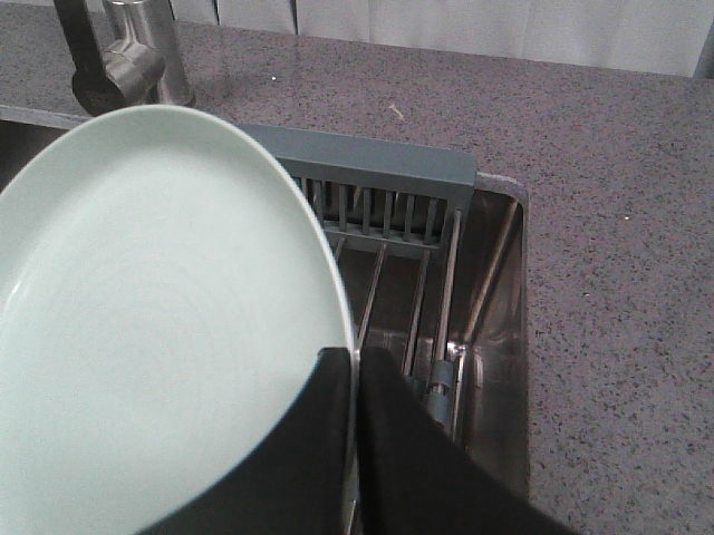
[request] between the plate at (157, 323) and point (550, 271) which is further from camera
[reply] point (550, 271)
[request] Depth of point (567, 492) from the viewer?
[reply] 24.7 cm
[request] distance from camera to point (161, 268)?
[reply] 18.3 cm
